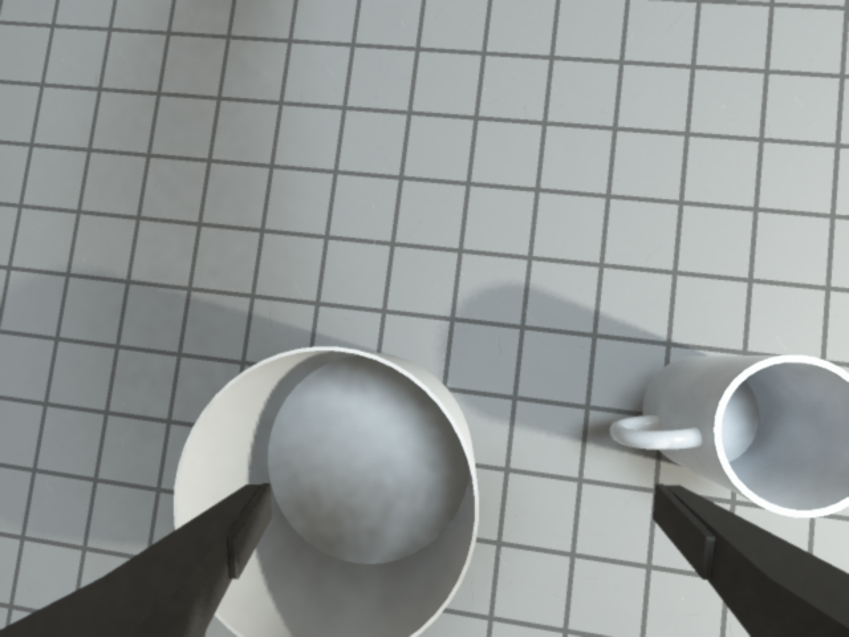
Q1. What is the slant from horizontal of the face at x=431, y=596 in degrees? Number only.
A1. 89

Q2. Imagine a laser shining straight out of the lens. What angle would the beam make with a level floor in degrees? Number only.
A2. 83

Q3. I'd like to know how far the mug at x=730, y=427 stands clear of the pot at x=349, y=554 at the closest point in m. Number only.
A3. 0.084

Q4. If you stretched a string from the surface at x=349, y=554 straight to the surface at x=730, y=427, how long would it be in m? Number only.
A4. 0.279

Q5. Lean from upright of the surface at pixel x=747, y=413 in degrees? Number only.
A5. 90

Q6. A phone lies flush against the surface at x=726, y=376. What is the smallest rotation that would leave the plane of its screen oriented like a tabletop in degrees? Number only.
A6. 90

